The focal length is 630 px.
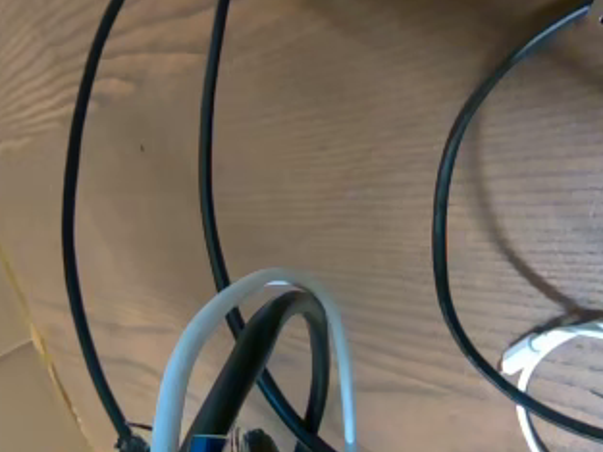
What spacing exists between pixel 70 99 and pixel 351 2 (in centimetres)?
28.3

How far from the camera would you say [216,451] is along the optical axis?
8.5cm

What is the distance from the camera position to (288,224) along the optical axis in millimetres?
330

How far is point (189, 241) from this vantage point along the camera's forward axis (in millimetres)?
411

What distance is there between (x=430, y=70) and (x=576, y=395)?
0.130 metres

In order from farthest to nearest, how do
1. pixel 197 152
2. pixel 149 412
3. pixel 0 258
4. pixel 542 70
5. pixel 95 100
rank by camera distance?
pixel 0 258, pixel 149 412, pixel 95 100, pixel 197 152, pixel 542 70

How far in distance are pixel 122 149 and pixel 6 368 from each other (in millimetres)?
533

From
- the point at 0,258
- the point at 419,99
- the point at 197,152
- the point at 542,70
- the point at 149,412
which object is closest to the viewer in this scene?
the point at 542,70

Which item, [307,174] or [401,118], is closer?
[401,118]

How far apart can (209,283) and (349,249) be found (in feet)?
0.463

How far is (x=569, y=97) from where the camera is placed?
20.9 centimetres

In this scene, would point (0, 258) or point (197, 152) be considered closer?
point (197, 152)

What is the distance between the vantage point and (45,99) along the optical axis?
490 millimetres

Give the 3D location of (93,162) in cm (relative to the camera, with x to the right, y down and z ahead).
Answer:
(-16.2, -5.0, 47.2)

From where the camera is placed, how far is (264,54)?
0.292m

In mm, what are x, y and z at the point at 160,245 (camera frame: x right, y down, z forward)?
(-102, 14, 445)

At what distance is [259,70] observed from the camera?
300 mm

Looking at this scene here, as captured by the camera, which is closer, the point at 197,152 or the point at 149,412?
the point at 197,152

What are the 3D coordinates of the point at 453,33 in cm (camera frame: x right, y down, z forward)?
(4.9, -6.4, 22.6)

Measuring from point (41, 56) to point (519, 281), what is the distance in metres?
0.383

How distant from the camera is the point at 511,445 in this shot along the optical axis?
0.281 m

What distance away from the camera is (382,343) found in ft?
1.032

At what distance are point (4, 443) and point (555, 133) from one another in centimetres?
83.4
